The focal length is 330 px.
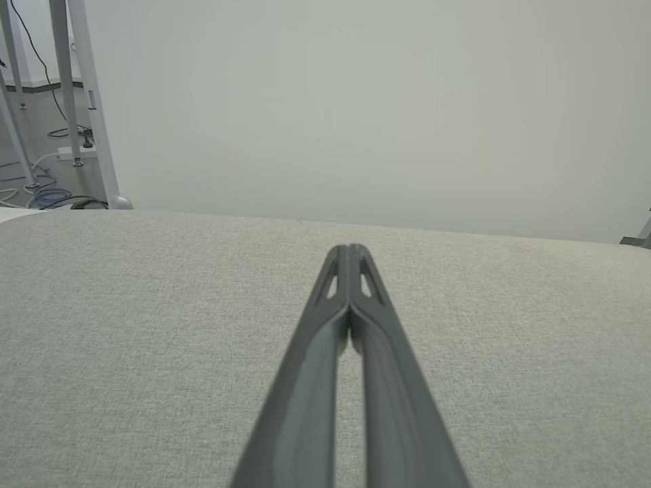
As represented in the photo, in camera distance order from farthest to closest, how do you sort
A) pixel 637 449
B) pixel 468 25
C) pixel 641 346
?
1. pixel 468 25
2. pixel 641 346
3. pixel 637 449

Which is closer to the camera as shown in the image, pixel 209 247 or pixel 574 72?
pixel 209 247

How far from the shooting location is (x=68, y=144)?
64.14 inches

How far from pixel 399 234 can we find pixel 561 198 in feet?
1.512

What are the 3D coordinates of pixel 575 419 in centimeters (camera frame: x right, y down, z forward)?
(18.9, 13.3, 24.2)

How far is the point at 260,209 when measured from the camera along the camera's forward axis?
0.720 meters

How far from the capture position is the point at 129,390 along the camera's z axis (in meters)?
0.231

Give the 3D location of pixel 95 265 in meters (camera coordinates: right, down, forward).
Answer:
(-0.231, 0.021, 0.338)

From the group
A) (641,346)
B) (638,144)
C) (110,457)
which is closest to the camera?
(110,457)

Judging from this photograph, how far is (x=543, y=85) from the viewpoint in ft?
1.859

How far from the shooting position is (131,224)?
422 millimetres

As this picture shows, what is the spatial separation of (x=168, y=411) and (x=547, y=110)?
0.730 metres

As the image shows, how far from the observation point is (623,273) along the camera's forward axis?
17.50 inches

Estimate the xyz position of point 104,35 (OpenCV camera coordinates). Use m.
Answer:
(-0.377, -0.356, 0.548)

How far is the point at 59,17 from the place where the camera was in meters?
1.051

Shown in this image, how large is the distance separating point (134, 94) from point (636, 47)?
902 millimetres

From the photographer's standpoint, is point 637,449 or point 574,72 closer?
point 637,449

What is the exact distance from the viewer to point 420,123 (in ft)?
2.008

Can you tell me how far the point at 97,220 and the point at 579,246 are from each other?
716mm

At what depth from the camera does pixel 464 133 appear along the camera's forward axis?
619 mm

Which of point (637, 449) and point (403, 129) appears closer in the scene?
point (637, 449)

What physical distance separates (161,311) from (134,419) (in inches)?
3.76

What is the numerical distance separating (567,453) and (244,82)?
644 millimetres
